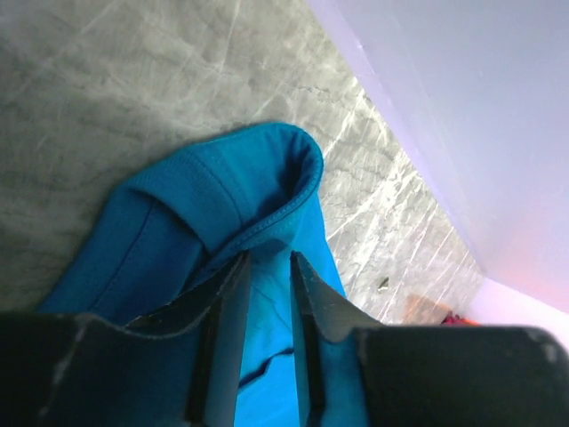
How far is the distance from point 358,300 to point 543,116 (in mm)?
179

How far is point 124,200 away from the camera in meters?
0.102

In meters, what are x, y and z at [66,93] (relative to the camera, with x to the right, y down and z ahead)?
(-0.053, -0.030, 0.084)

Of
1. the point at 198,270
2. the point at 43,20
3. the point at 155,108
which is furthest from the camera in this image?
the point at 198,270

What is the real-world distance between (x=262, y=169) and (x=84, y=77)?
67 mm

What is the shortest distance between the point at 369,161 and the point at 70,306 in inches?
6.35

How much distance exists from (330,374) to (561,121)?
14.7cm

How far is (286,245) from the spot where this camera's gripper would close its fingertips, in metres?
0.016

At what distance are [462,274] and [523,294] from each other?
1.015ft

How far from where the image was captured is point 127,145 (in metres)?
0.100

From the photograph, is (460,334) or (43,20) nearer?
(460,334)

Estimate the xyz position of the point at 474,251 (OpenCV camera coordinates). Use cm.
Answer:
(28.6, 5.3, 51.7)

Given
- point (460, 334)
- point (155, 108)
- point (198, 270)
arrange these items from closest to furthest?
point (460, 334)
point (155, 108)
point (198, 270)

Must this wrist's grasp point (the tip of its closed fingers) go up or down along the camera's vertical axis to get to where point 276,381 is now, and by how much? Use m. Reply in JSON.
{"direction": "down", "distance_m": 0.082}

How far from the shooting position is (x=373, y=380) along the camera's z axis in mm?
31

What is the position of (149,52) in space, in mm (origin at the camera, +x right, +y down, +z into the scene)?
(-36, -44, 94)

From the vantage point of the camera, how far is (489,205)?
0.271m

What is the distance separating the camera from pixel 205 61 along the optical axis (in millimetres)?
106

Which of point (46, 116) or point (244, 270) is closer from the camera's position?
point (46, 116)

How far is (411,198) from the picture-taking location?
0.888ft

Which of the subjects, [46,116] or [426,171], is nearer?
[46,116]

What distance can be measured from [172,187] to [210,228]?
0.074ft

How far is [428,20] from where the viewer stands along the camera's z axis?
0.117 m

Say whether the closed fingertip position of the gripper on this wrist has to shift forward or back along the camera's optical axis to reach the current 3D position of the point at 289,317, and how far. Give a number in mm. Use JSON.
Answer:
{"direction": "forward", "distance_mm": 45}

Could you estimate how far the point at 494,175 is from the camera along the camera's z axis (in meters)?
0.213

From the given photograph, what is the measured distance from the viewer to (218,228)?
0.127 metres

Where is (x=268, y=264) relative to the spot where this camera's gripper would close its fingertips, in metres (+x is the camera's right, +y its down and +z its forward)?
(-0.001, 0.005, 0.014)
